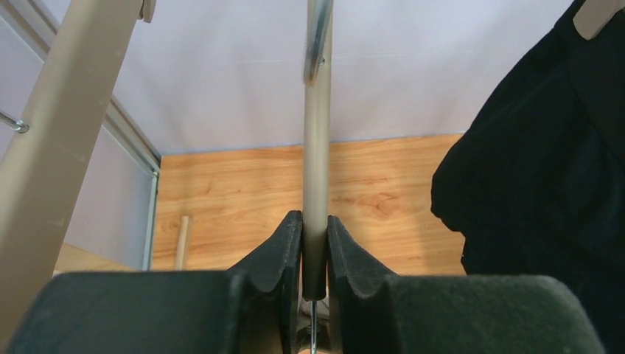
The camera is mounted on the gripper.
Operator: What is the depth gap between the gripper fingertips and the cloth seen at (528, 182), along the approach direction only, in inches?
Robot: about 3.5 inches
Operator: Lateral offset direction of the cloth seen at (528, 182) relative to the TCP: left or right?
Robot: right
